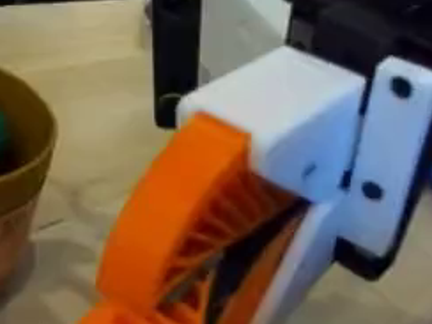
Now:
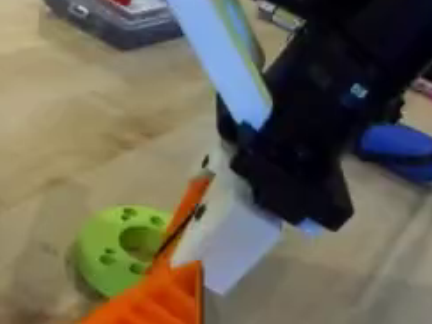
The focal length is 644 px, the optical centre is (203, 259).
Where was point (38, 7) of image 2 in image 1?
[139, 20]
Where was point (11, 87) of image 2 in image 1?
[108, 93]
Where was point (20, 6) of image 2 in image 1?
[122, 17]
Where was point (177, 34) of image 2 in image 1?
hidden
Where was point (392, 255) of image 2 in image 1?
out of view
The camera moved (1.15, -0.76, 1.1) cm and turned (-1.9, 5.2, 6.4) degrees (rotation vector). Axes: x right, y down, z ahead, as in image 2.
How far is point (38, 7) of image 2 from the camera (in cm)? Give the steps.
In image 1: (139, 20)
Lens distortion: small
Corrected for the turn = (139, 20) rotated by (1.9, -5.2, -6.4) degrees = (50, 4)
Disparity in x = 50 − 38 = 12 px
Pixels from centre = 50 − 203 = -153 px
Depth = (focal length × move right − pixels from centre × move ahead) / disparity = (644 × 1.15 − (-153) × 1.1) / 12 = (740.6 − (-168.3)) / 12 = 908.9 / 12 = 75.7 cm
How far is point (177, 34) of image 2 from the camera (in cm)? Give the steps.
In image 1: hidden, so can't triangulate
Depth ≈ 79.5 cm
